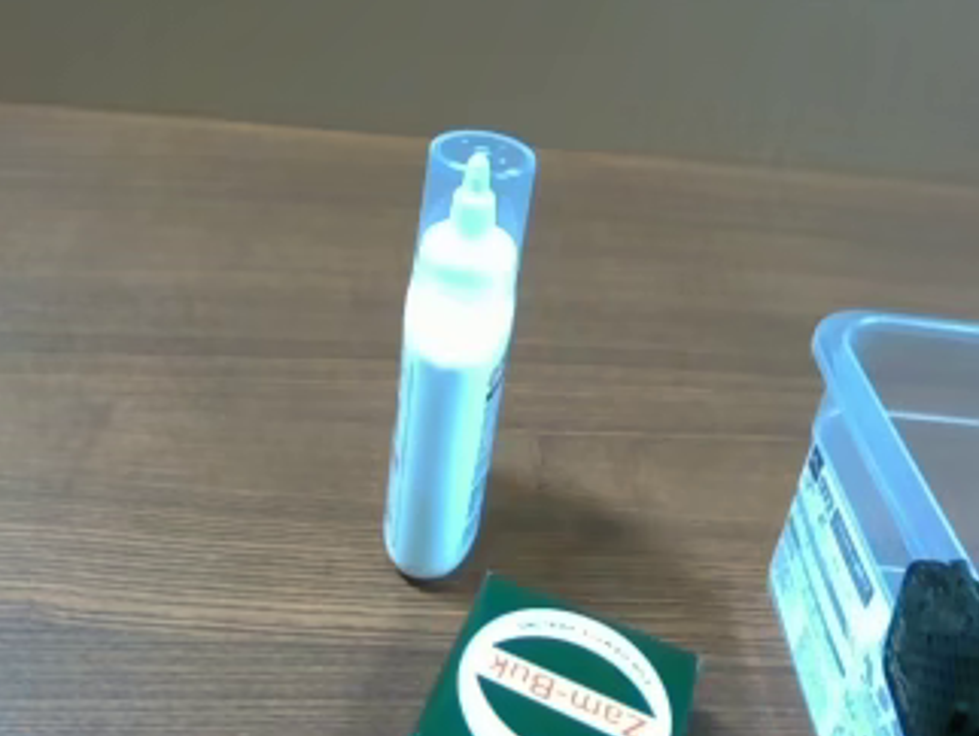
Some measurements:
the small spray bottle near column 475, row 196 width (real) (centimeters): 3
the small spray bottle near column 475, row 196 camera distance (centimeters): 27
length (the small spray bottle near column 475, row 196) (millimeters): 143
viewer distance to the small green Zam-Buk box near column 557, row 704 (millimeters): 256
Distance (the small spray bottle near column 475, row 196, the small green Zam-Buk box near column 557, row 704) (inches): 5
